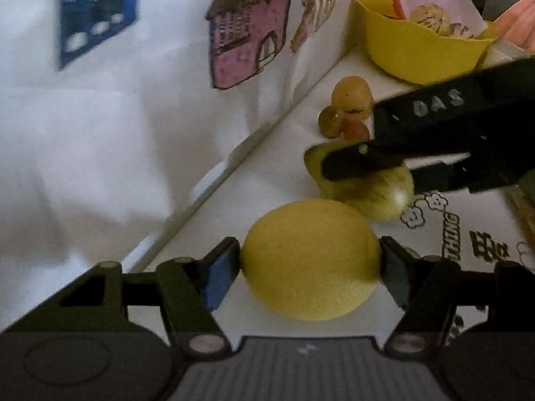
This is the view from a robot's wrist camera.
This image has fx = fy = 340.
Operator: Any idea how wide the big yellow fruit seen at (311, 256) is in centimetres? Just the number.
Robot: 5.4
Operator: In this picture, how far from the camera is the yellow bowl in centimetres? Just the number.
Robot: 41.0
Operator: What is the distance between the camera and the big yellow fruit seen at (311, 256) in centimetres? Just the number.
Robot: 12.0
